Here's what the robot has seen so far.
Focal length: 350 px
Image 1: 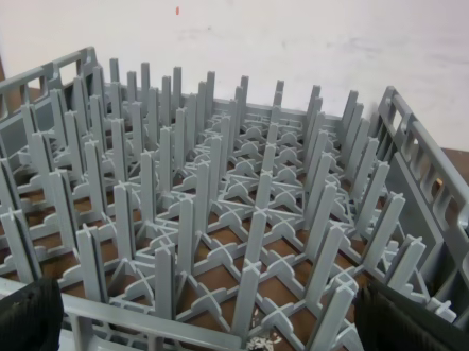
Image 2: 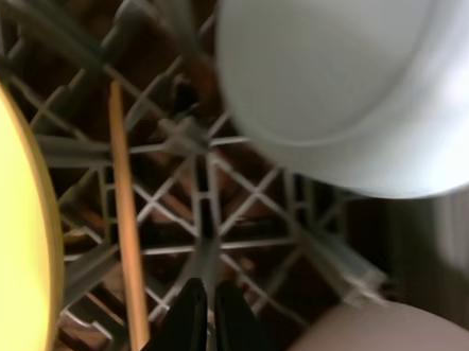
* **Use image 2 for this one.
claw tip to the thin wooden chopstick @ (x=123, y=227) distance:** 9.9 centimeters
